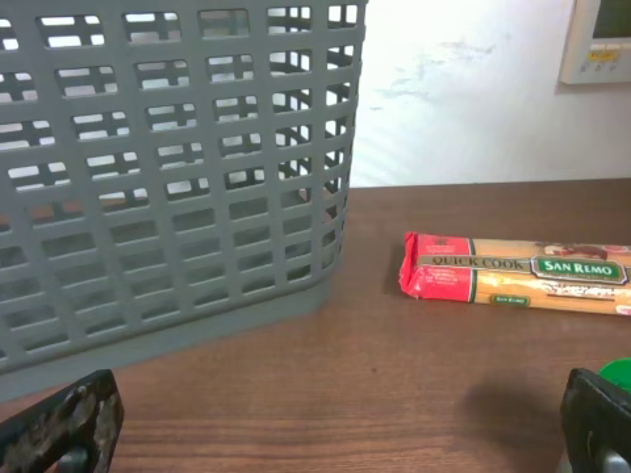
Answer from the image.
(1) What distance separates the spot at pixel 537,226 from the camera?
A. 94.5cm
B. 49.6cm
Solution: B
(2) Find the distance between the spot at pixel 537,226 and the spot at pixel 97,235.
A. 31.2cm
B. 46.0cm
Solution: B
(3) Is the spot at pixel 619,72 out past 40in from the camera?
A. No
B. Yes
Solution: A
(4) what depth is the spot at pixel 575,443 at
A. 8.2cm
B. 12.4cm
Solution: A
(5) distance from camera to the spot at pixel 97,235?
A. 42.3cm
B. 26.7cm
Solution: B
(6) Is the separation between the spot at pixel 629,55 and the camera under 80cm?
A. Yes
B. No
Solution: A
